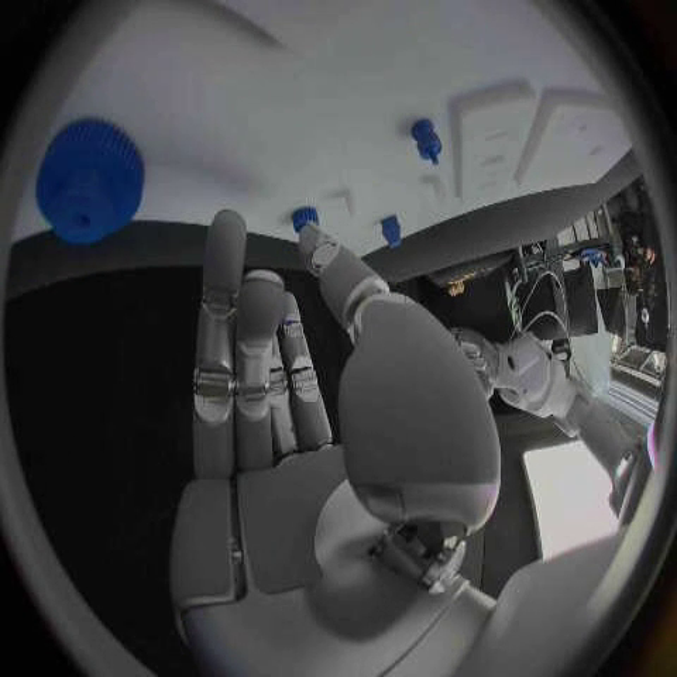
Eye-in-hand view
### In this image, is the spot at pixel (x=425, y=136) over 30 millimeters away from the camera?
Yes

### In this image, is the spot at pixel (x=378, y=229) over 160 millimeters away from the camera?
Yes

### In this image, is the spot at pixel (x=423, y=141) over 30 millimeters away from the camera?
Yes

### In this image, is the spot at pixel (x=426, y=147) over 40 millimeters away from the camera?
Yes

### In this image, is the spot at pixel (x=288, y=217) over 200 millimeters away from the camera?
No

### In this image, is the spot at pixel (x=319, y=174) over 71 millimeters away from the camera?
Yes

